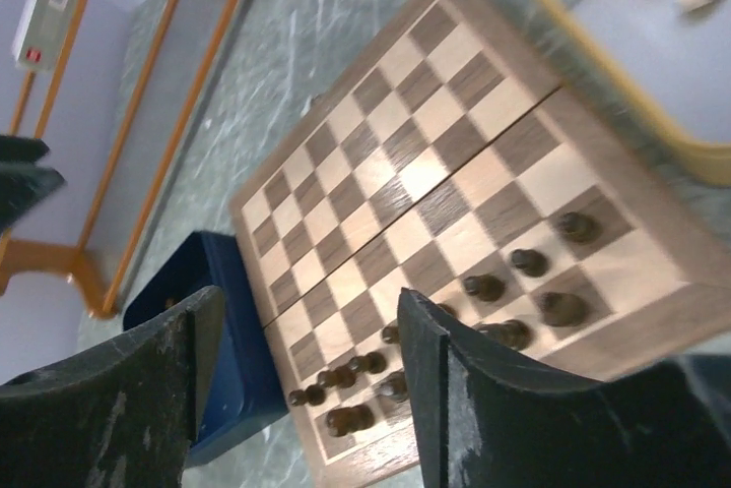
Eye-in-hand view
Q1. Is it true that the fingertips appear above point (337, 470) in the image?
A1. Yes.

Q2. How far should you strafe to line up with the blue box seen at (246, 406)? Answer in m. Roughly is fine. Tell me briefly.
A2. Around 0.06m left.

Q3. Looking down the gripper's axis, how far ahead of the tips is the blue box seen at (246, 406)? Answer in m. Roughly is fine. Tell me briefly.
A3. Something like 0.04m.

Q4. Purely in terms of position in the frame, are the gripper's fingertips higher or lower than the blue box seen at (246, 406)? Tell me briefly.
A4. The gripper's fingertips are higher in the frame.

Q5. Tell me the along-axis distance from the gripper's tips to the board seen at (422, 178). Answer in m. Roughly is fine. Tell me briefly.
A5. 0.15m ahead.

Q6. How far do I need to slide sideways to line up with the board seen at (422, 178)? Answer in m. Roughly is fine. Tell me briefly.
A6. Roughly 0.07m right for the board seen at (422, 178).

